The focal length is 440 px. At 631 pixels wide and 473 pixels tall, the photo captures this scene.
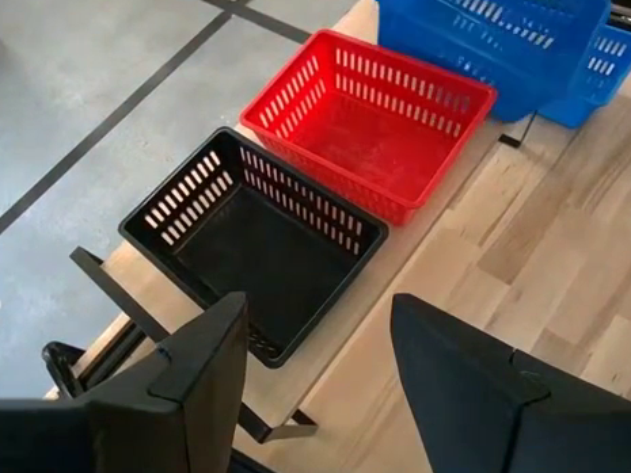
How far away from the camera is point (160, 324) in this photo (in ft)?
1.06

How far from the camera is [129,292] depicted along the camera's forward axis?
339 millimetres

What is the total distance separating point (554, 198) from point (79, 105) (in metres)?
2.06

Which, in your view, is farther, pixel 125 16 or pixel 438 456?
pixel 125 16

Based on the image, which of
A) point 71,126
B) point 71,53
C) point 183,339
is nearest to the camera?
point 183,339

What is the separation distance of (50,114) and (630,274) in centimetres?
222.8

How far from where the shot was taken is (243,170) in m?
0.35

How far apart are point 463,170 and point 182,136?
1.60 metres

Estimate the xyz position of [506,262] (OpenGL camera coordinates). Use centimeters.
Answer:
(19.8, -2.7, -46.8)

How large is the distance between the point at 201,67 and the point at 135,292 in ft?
6.04

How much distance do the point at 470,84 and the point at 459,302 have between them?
0.23m

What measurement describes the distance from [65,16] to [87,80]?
1.899ft

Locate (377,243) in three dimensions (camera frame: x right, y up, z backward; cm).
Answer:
(3.8, -0.4, -27.7)

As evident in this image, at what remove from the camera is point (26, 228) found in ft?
5.46

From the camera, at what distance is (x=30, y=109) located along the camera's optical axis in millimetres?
1982

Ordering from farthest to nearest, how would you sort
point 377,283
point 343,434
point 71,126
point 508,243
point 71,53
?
1. point 71,53
2. point 71,126
3. point 508,243
4. point 343,434
5. point 377,283

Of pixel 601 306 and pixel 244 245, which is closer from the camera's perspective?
pixel 244 245

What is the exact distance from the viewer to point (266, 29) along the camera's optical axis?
2.01m

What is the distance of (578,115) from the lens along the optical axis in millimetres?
507

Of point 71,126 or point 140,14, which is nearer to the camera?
point 71,126

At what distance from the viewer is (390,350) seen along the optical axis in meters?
0.44

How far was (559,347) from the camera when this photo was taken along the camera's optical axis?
0.42m

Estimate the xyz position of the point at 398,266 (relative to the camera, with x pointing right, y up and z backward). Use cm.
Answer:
(5.9, -2.2, -32.3)
